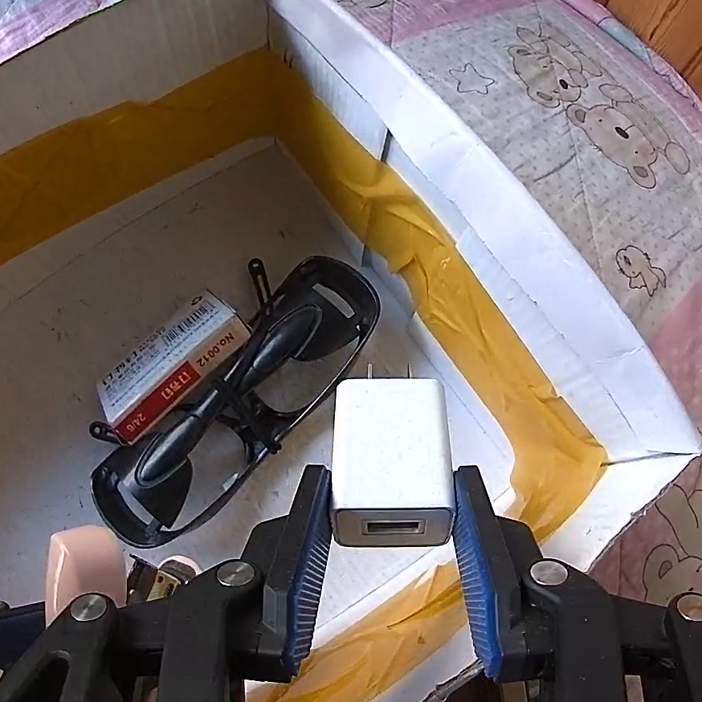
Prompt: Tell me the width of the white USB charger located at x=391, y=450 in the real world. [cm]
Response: 2.9 centimeters

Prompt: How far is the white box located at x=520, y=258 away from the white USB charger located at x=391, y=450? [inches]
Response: 2.4 inches

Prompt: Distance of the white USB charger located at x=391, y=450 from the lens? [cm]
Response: 12.0 centimeters

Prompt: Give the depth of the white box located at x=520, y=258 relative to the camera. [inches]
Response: 5.0 inches

